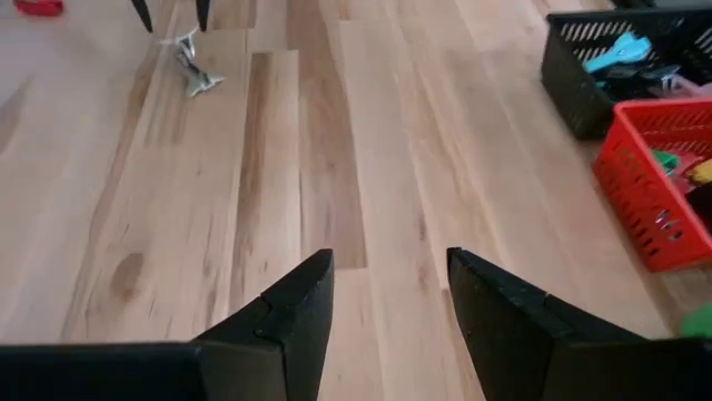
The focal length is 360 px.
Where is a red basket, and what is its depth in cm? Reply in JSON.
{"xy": [656, 124], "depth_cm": 25.4}
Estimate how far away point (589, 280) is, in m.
0.234
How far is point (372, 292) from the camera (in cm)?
22.8
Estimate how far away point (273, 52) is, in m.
0.351
